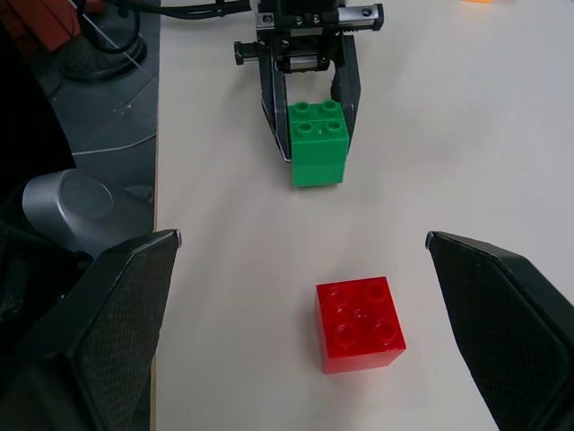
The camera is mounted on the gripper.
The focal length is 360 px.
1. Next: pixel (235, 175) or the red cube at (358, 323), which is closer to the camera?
The red cube at (358, 323), I think.
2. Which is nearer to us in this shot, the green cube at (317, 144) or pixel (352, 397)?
That would be pixel (352, 397).
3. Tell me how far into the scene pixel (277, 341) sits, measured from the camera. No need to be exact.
It's about 168mm away.
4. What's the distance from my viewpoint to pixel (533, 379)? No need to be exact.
61mm, roughly.
